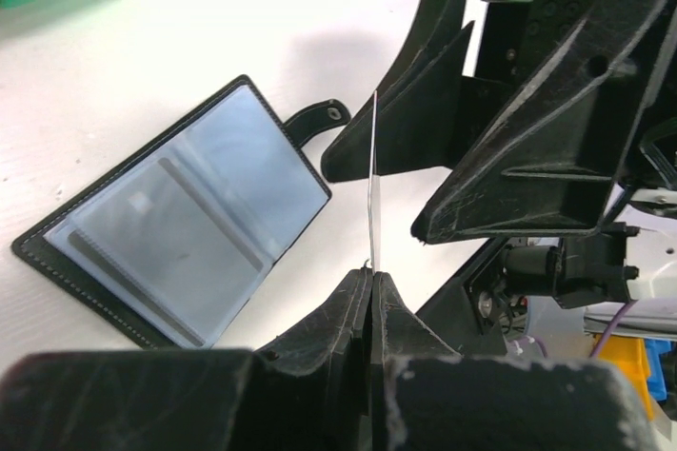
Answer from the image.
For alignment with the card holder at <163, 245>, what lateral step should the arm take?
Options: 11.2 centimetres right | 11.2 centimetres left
11.2 centimetres left
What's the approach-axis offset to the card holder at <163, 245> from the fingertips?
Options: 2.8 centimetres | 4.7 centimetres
4.7 centimetres
